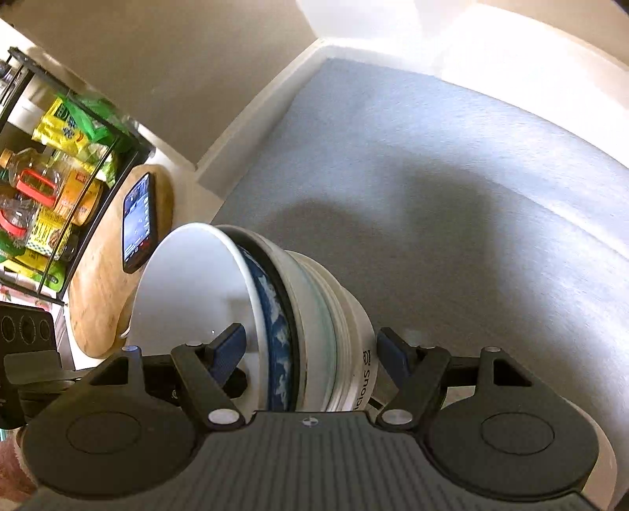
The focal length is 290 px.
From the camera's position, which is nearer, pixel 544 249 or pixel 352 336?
pixel 352 336

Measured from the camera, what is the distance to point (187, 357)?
83 millimetres

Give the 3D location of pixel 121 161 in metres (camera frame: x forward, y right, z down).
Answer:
(0.476, -0.366, -0.198)

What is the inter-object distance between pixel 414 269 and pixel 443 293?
2.9cm

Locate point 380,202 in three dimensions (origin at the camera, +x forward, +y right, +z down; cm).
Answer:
(24.8, 6.4, -5.2)

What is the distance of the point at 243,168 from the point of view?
0.335 metres

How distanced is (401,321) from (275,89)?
282 millimetres

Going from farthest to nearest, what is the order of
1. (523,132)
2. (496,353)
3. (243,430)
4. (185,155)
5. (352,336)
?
(185,155) → (523,132) → (352,336) → (496,353) → (243,430)

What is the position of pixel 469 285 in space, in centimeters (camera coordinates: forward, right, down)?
(19.5, 12.0, 1.8)

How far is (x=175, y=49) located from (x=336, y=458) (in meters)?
0.320

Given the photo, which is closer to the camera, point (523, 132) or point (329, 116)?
point (523, 132)

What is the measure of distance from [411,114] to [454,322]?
0.663ft

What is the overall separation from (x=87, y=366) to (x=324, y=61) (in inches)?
23.74

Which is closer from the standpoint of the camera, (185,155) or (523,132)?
(523,132)

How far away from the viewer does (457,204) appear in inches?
8.53

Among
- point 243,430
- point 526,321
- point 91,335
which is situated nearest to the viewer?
point 243,430

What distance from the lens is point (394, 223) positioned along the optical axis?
0.779 ft

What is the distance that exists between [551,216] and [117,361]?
28.1cm

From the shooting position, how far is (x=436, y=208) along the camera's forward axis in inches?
8.84

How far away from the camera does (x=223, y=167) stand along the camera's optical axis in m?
0.319

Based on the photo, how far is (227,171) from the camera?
32.5 centimetres

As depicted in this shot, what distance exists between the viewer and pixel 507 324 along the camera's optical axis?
17.4cm

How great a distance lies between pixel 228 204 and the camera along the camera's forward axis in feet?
1.063
